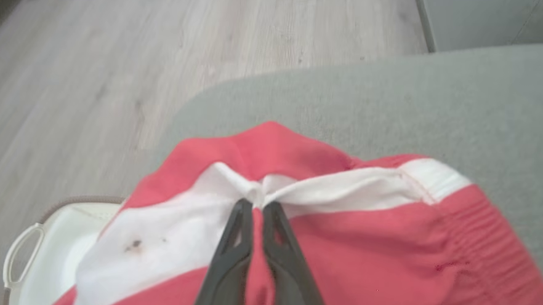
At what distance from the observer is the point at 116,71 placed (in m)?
1.020

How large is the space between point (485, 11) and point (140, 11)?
1.168 m

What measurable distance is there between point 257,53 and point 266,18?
0.549 ft

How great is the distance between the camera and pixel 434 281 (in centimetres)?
11.3

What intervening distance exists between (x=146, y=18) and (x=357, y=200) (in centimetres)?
128.1

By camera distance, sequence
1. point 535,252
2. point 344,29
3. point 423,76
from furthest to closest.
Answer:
1. point 344,29
2. point 423,76
3. point 535,252

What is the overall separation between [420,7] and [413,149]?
0.751m

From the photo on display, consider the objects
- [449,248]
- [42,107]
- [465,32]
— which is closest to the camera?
[449,248]

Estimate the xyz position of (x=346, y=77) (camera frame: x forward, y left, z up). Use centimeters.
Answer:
(26.5, -6.3, 6.3)

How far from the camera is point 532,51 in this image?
0.240 meters

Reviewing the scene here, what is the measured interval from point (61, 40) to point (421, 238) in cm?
154.6

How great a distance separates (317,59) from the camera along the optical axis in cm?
83.6

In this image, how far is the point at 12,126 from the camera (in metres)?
0.980

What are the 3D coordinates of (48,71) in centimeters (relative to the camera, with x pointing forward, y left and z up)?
(112.3, 85.5, 31.3)

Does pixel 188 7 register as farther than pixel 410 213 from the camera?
Yes

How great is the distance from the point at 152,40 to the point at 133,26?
0.165 meters

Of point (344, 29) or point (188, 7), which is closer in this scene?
point (344, 29)

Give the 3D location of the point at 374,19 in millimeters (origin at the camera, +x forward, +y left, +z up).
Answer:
(884, -286, 368)

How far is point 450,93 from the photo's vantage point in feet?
0.742

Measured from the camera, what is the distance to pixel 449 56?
254 mm

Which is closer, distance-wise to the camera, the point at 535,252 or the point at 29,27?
the point at 535,252

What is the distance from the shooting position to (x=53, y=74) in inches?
43.50

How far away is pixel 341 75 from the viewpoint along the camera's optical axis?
0.269 metres
